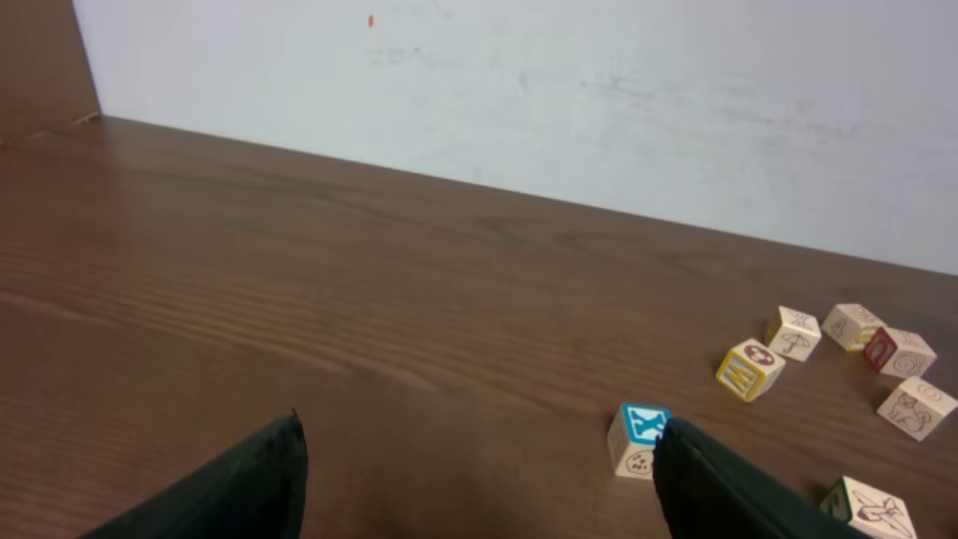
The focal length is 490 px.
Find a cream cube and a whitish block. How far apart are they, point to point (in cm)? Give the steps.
Cream cube: at (853, 324), depth ≈ 41.7 cm
Whitish block: at (794, 336), depth ≈ 39.3 cm
Offset in the image plane ≈ 6.9 cm
Depth offset = 41.7 - 39.3 = 2.4 cm
Distance = √(offset in the image plane² + depth offset²) = √(6.9² + 2.4²) = 7.3 cm
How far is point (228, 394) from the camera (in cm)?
29.4
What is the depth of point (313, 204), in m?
0.511
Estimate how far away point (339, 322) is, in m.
0.363
